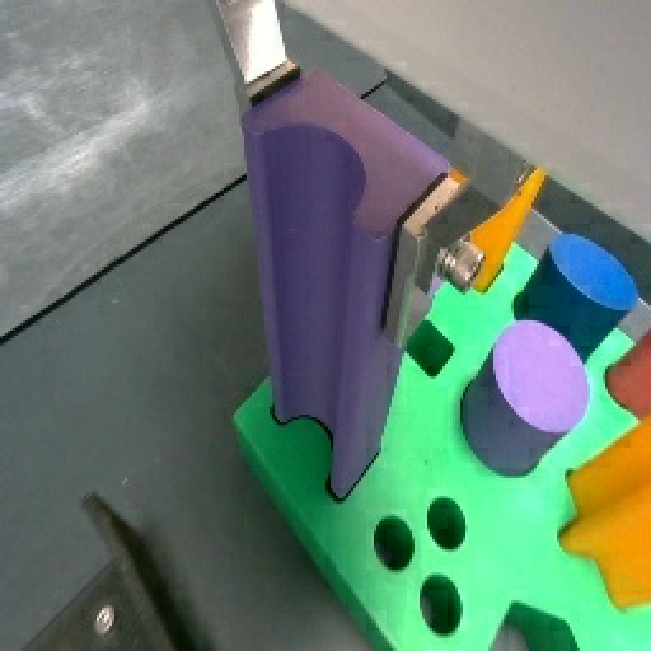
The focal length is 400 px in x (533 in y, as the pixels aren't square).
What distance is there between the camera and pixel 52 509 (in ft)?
0.854

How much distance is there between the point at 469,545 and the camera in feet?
0.706

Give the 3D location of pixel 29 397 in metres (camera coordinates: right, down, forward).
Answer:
(-0.215, 0.041, 0.292)

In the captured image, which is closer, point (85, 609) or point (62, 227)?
point (85, 609)

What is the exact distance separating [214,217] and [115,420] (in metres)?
0.164

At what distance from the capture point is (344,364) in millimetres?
146

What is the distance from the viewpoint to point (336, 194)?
0.473ft

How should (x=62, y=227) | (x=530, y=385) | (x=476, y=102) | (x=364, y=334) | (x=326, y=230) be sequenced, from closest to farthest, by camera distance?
(x=476, y=102), (x=364, y=334), (x=326, y=230), (x=530, y=385), (x=62, y=227)

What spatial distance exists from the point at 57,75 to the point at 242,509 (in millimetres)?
297

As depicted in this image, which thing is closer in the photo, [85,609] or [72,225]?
[85,609]

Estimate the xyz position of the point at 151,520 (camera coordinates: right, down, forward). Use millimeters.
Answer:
(-110, 97, 261)

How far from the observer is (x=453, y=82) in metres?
0.071

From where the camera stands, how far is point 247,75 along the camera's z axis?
0.136 meters

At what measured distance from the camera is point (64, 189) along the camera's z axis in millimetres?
321

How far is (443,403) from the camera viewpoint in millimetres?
251

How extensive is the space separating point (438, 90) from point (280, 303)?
121 millimetres

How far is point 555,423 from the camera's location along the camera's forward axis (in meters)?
0.193

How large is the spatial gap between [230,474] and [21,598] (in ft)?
0.435

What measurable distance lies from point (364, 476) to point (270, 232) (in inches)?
4.97

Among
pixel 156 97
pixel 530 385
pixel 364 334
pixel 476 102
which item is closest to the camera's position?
pixel 476 102

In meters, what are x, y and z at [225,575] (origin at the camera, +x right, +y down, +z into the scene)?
(-0.059, 0.119, 0.249)

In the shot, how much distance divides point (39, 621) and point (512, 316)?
338mm

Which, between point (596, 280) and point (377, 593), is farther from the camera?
point (596, 280)
